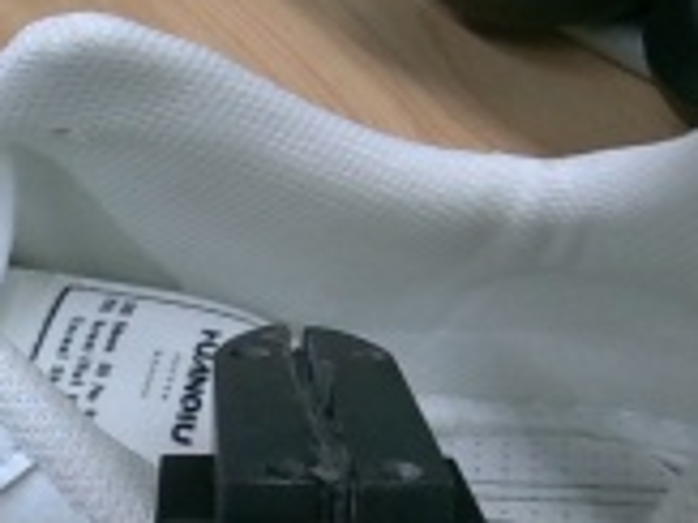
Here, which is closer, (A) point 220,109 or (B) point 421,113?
(A) point 220,109

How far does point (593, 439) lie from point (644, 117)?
13.8cm

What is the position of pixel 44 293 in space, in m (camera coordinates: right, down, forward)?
(-0.049, 0.005, 0.146)

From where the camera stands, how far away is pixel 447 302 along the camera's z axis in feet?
0.423

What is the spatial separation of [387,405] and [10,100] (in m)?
0.059

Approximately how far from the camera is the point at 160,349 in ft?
0.423

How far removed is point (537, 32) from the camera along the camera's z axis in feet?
0.906

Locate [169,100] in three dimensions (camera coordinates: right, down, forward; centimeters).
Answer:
(-2.1, -1.8, 10.8)

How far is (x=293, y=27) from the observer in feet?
0.971

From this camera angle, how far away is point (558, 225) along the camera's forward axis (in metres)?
0.110

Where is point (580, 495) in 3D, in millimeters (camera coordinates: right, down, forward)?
(31, 32, 128)

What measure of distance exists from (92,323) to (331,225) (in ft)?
0.134

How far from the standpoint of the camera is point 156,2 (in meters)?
0.318

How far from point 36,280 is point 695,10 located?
0.149 m

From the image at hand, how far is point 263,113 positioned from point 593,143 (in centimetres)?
14.9

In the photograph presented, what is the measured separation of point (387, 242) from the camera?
12.4cm

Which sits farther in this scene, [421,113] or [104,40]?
[421,113]

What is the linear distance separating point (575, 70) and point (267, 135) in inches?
6.58

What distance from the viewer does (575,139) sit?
0.246 meters

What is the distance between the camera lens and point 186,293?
141 mm

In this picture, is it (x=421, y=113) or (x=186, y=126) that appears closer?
(x=186, y=126)
